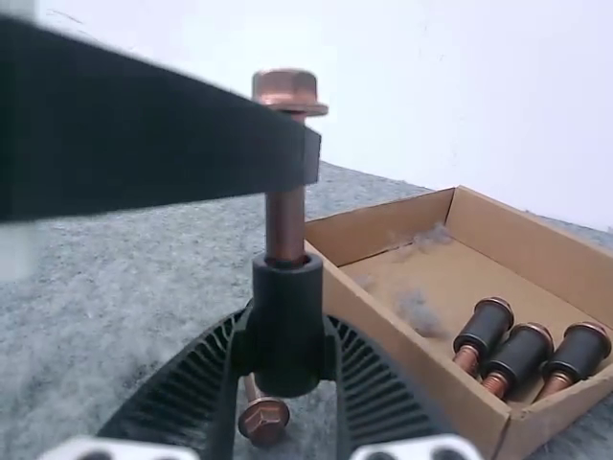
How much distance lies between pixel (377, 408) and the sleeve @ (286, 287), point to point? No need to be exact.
Roughly 4 centimeters.
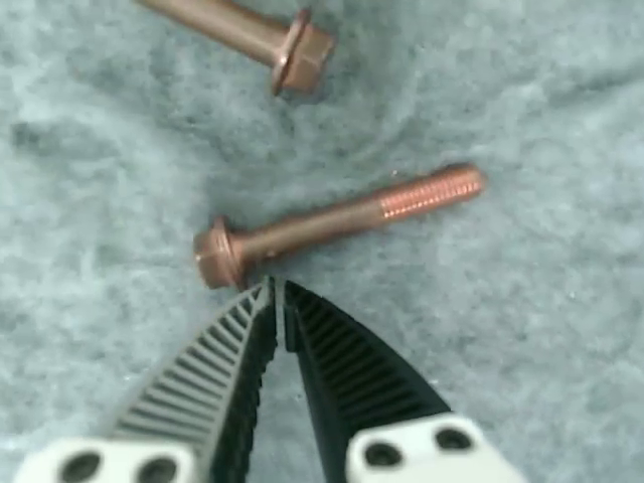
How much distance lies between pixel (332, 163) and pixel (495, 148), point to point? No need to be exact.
Roughly 4 centimeters.
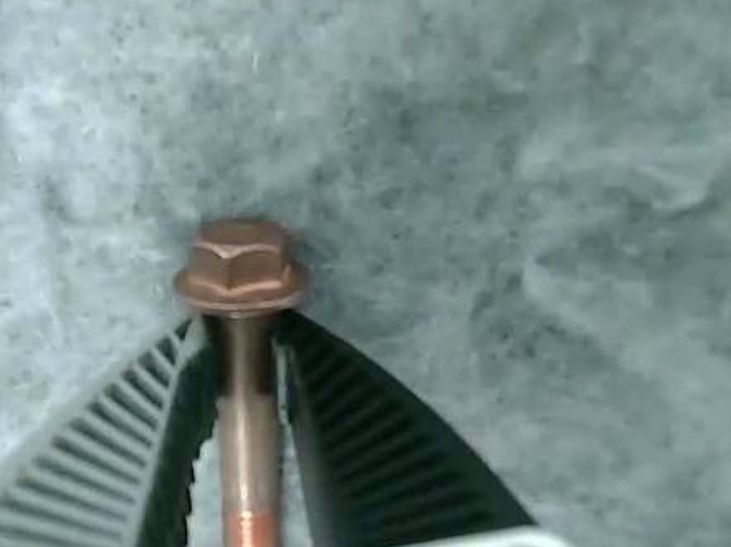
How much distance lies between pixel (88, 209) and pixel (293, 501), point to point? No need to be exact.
Roughly 6 centimeters.
